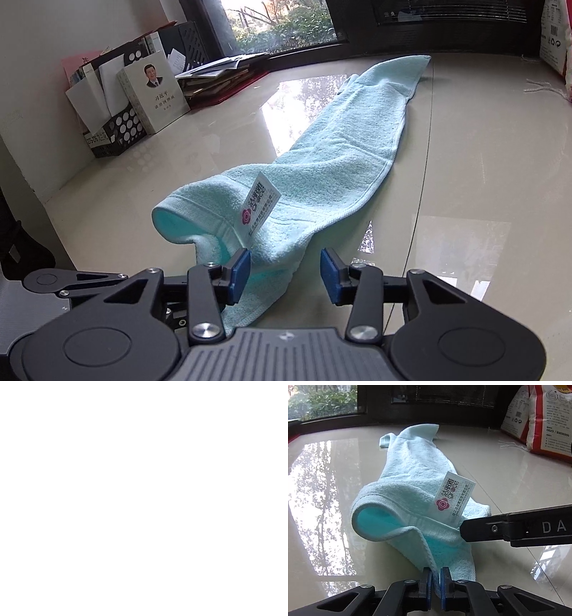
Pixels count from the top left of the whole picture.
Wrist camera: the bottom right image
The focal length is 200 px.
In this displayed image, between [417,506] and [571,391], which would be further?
[571,391]

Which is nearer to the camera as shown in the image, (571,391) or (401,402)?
(571,391)

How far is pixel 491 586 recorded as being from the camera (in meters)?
0.159

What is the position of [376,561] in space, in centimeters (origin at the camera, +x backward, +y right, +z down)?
(-18.0, -5.1, 5.7)

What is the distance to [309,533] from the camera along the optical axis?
20.8 cm

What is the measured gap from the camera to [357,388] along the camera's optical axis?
0.729 m

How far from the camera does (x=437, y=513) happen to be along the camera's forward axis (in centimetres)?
17.3

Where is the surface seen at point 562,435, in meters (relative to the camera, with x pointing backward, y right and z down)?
(-0.509, 0.410, -0.216)

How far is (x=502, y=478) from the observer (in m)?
0.376

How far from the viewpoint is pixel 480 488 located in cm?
32.7

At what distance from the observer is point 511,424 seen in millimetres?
730

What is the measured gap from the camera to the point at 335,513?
0.247 m

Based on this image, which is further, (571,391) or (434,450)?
(571,391)

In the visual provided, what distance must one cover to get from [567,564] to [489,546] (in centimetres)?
9.8

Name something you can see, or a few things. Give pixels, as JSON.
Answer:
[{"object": "towel", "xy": [415, 479]}]

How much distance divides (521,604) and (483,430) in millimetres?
868

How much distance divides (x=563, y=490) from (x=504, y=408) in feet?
2.154

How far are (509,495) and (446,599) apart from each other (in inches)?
10.23
